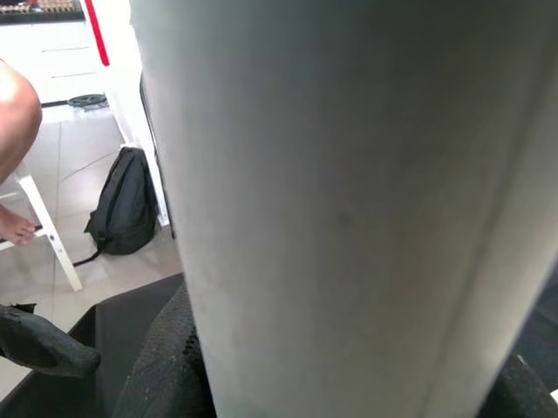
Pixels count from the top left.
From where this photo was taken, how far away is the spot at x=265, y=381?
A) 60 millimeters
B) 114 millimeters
A
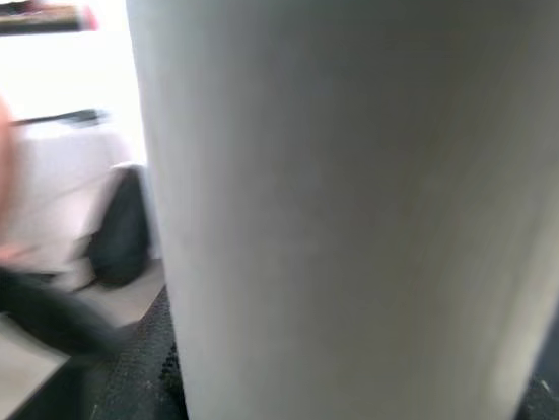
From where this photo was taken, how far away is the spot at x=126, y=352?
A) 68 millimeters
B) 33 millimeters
A
